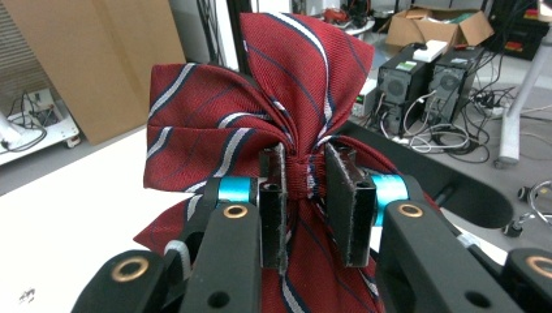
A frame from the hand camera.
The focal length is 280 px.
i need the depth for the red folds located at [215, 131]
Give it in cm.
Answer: 11.2 cm
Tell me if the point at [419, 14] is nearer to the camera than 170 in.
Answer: yes
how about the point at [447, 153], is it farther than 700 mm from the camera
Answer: yes
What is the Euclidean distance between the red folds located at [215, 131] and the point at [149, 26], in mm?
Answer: 1855 mm
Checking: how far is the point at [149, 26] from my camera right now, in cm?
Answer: 165.0 cm
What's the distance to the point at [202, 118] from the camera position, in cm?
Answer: 11.8 cm
